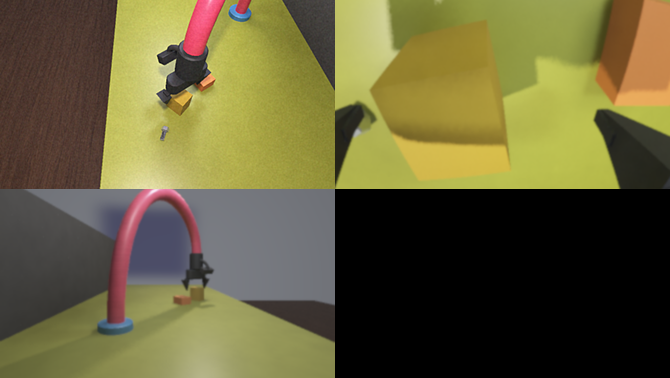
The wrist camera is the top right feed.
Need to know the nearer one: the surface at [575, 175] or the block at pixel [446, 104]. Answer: The block at pixel [446, 104]
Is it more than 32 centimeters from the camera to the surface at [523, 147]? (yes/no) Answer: No
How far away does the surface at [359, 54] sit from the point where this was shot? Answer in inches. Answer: 5 inches
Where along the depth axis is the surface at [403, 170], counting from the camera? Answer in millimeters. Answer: 195 millimeters
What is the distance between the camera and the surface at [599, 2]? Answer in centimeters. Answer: 13 centimeters
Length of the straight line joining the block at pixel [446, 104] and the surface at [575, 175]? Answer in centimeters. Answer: 17 centimeters
